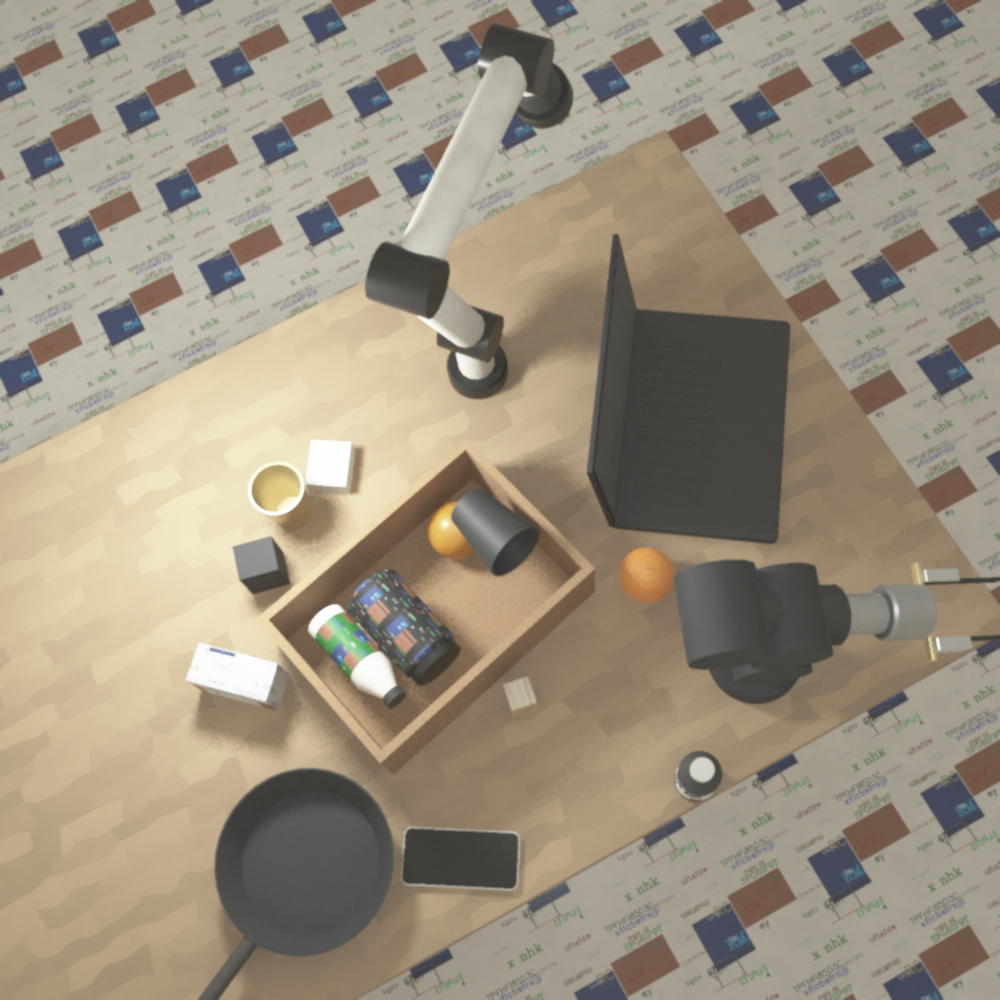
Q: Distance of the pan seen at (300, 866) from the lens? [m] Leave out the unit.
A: 1.72
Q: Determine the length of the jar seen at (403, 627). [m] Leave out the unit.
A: 0.16
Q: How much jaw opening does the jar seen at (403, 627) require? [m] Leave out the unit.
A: 0.08
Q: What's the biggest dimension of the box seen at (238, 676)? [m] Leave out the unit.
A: 0.13
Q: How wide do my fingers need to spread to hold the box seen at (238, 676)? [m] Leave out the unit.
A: 0.06
